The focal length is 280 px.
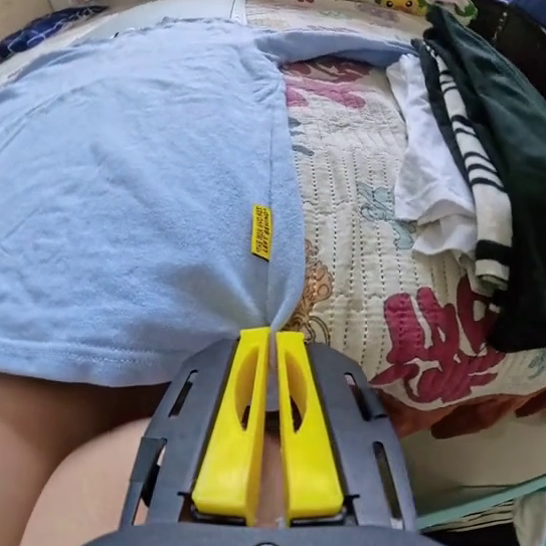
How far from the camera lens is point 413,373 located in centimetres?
22.6

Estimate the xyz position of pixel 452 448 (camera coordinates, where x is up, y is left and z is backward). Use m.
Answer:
(-0.509, -0.574, -0.659)

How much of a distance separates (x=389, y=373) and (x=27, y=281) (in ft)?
1.020

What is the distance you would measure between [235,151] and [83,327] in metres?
0.206

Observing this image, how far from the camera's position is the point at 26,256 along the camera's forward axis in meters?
0.183

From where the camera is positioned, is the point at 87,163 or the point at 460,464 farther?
the point at 460,464

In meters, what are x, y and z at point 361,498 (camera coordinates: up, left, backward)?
(-0.050, -0.021, -0.049)

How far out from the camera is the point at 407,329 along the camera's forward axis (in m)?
0.224

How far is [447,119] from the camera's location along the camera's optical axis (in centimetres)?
30.5

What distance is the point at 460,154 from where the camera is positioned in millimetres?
261

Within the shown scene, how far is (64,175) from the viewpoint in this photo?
9.22 inches

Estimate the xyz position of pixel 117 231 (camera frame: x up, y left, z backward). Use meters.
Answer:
(0.036, 0.116, -0.198)

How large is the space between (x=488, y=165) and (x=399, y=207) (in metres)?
0.103

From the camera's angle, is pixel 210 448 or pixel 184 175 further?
pixel 184 175

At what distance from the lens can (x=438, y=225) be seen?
24.5cm

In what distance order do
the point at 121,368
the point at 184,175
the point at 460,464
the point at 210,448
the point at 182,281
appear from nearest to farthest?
the point at 210,448, the point at 121,368, the point at 182,281, the point at 184,175, the point at 460,464

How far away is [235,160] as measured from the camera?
26.1 cm

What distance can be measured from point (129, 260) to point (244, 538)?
186mm

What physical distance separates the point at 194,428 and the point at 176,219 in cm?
17.1

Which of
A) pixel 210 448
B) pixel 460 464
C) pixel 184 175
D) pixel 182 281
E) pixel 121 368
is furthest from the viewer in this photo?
pixel 460 464

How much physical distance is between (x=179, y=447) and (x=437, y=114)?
0.449 m

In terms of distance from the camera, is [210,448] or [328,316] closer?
[210,448]

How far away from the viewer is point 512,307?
0.626 ft
